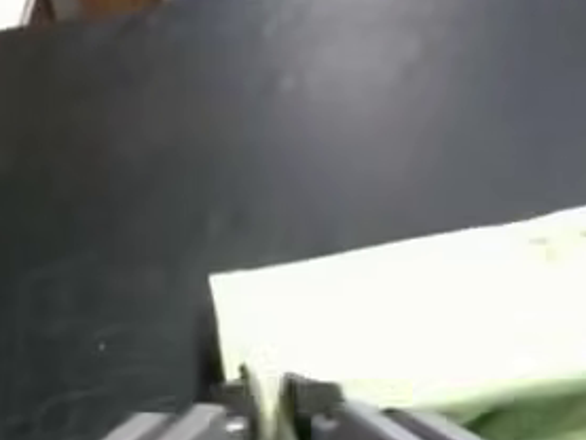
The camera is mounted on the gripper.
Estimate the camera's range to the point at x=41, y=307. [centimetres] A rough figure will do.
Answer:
It's 33cm away.
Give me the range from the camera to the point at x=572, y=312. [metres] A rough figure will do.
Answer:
Maybe 0.28m.
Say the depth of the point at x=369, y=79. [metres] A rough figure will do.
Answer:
About 0.46m from the camera.
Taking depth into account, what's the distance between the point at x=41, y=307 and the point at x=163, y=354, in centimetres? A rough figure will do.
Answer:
They're about 7cm apart.
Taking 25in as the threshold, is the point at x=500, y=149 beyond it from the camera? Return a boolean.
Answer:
False
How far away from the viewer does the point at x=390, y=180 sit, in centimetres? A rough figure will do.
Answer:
38cm from the camera.
